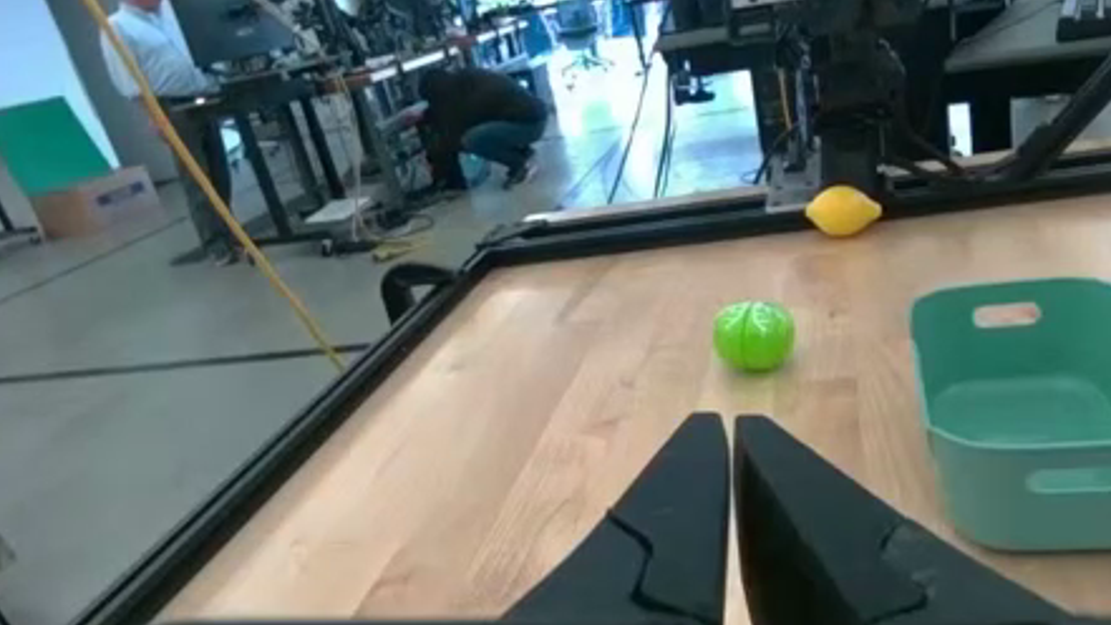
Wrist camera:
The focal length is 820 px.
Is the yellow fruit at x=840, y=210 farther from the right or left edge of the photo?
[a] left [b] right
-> [a]
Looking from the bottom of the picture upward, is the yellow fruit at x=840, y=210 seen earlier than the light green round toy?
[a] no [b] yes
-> [a]
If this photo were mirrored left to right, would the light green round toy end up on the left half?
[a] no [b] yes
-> [b]
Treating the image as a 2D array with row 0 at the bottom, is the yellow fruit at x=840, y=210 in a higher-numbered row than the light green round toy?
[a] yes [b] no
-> [a]
